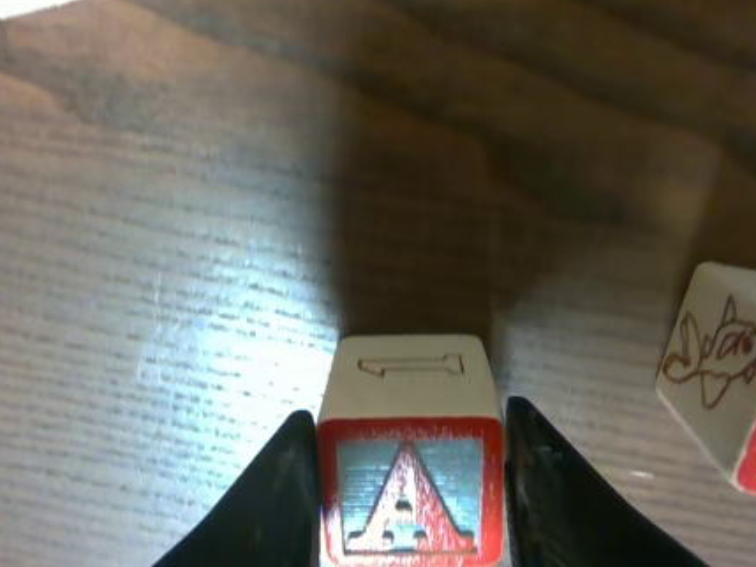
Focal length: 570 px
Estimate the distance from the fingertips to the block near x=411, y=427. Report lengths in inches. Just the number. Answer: 0.5
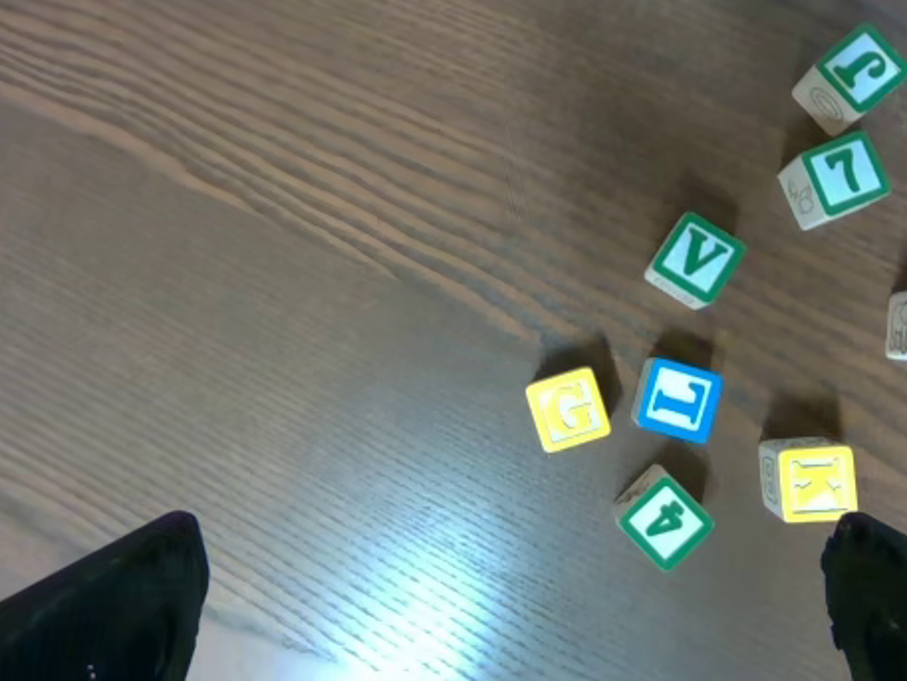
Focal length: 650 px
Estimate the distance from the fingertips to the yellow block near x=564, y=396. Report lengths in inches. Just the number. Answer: 7.2
